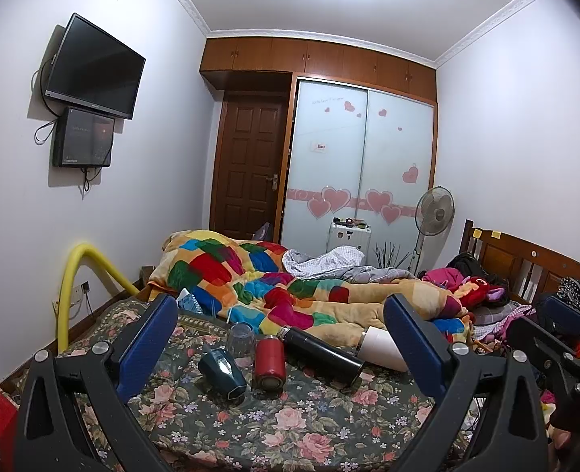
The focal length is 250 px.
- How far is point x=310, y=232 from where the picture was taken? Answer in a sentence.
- In this image, the depth of point x=310, y=232 is roughly 245 cm.
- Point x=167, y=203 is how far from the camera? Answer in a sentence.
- The distance from the camera to point x=167, y=203 comes out to 209 cm.
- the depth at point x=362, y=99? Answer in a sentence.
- Point x=362, y=99 lies at roughly 213 cm from the camera.
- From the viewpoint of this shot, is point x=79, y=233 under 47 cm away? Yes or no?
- no
